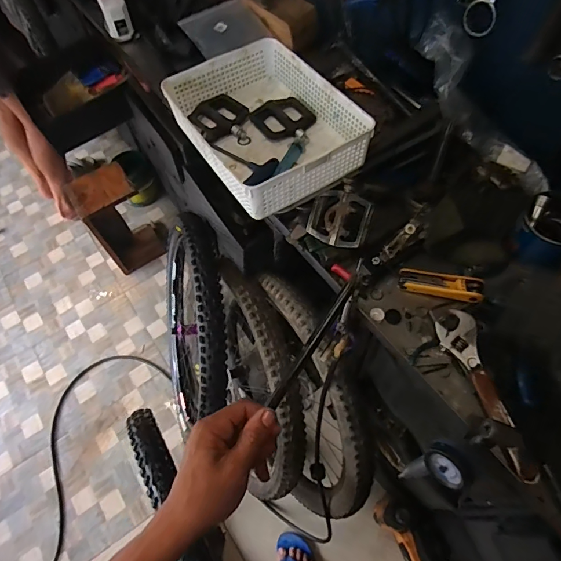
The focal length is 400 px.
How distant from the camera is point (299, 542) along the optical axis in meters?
1.193

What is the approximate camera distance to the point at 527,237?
0.646m

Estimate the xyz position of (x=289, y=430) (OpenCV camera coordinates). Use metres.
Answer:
(0.019, 0.322, 0.869)

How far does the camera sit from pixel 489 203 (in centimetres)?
69.5

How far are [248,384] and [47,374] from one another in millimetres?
753

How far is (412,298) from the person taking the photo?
26.40 inches

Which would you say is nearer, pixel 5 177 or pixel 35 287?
pixel 35 287

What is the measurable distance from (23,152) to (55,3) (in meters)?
0.607

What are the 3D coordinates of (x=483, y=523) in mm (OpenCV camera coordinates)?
(394, 473, 787)

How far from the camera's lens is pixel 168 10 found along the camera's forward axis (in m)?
1.007

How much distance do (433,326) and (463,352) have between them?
0.062 metres

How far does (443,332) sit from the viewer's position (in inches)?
24.17

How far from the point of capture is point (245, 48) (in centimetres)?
77.2

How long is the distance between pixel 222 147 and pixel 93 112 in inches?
30.65

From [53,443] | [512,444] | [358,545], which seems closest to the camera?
[512,444]

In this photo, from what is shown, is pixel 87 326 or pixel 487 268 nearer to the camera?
pixel 487 268

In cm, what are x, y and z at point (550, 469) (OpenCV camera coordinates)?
(35.3, 24.7, 52.7)

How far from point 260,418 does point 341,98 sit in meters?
0.532

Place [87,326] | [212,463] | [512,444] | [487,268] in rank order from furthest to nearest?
[87,326] > [487,268] > [512,444] > [212,463]

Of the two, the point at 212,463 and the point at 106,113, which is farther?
the point at 106,113

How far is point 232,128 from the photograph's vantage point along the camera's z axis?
0.741 m

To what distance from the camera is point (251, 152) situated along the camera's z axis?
28.77 inches

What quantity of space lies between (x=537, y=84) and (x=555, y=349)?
1.649 ft
